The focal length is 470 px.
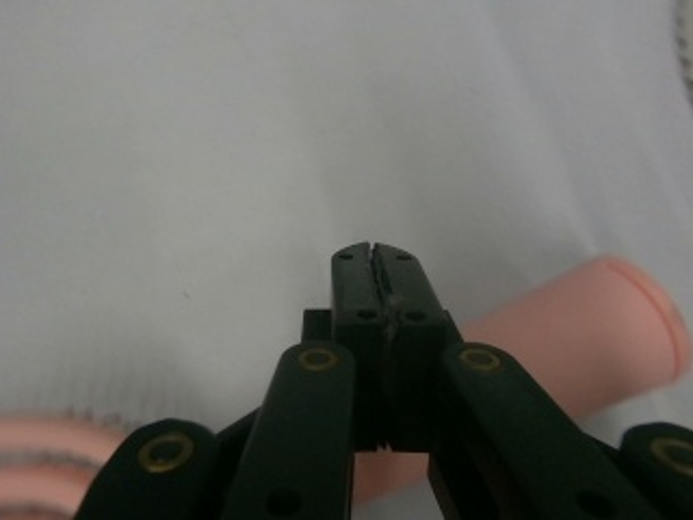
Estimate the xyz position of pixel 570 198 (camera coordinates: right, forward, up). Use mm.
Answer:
(66, 141, 18)

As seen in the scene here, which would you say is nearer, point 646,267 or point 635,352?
point 635,352

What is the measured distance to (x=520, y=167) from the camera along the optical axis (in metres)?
0.142

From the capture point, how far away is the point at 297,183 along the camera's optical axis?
13.4cm

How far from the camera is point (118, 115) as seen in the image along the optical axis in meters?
0.134

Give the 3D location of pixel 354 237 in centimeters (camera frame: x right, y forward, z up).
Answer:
(0.2, 13.2, 0.6)

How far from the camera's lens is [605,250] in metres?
0.138

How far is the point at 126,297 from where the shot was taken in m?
0.122

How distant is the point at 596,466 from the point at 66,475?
0.116m

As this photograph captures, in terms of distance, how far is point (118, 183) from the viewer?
0.424ft

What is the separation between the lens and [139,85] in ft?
0.450

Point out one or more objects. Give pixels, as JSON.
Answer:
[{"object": "pink hairbrush", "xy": [577, 347]}]

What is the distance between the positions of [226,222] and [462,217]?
6.7 centimetres

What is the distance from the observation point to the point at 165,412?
116mm

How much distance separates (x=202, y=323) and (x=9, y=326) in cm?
5.0

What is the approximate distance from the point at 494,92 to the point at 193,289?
0.353ft

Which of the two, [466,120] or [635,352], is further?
[466,120]
